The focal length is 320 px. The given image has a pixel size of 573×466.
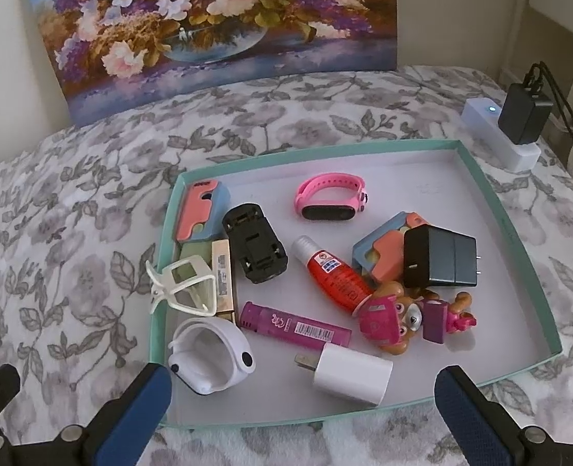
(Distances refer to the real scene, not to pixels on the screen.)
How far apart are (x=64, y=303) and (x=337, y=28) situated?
51.6cm

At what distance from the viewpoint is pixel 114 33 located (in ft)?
1.306

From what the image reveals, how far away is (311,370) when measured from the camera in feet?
0.675

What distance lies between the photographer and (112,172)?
0.371 meters

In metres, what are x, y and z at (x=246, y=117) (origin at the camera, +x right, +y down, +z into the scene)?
(-0.054, -0.157, 0.407)

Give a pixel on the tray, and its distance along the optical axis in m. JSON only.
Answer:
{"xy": [505, 226], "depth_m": 0.232}

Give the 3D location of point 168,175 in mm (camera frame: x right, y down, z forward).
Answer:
(-138, -70, 351)

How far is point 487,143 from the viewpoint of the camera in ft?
1.083

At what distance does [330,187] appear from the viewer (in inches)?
11.98

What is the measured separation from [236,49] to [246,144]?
0.202 metres

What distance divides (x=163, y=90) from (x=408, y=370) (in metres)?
0.542

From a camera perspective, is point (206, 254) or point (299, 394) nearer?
point (299, 394)

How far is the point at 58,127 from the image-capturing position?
1.867ft

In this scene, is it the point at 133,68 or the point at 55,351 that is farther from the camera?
the point at 133,68

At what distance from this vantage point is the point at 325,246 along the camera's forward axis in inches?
10.40

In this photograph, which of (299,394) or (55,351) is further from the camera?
(55,351)

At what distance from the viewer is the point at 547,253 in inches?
9.18

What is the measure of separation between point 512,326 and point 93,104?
2.280 ft
